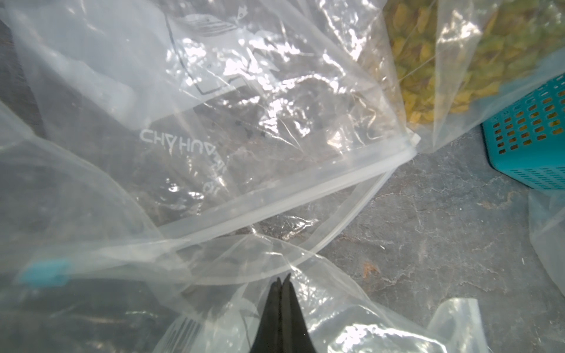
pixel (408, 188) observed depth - 217 mm.
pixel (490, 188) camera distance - 295 mm.
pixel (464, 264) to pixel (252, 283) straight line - 254 mm.
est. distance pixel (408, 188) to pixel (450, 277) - 100 mm.
